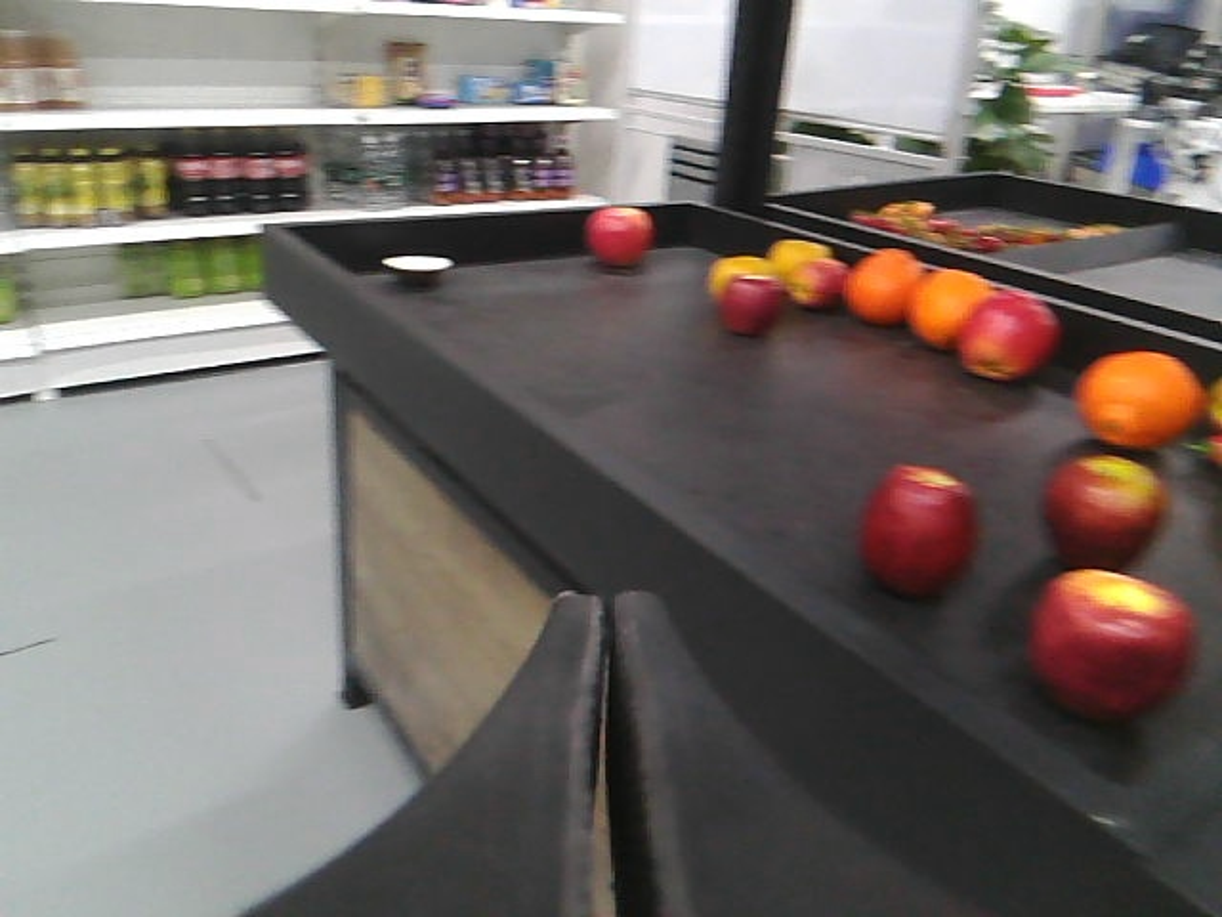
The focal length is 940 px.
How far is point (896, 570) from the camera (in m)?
0.62
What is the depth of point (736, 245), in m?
1.54
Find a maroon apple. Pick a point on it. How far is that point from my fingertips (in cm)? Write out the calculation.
Where the fingertips would meet: pixel (608, 666), depth ≈ 12.0 cm
Maroon apple: pixel (1012, 333), depth ≈ 101.8 cm
Forward = object depth - fingertip depth = 101.8 - 12.0 = 89.8 cm
Right of the fingertips ≈ 43.4 cm
Down from the fingertips ≈ -13.4 cm
Total distance = √(forward² + right² + down²) = √(89.8² + 43.4² + (-13.4)²) = 100.6 cm
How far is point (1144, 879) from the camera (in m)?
0.36
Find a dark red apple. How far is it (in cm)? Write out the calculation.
Pixel: (1114, 639)
Edges: (1112, 572), (1112, 719)
Size in pixels = 719 - 572 = 147 px
Actual size ≈ 8.1 cm
Distance from the camera = focal length · actual size / size in pixels = 940 · 8.1 / 147 = 51.8 cm
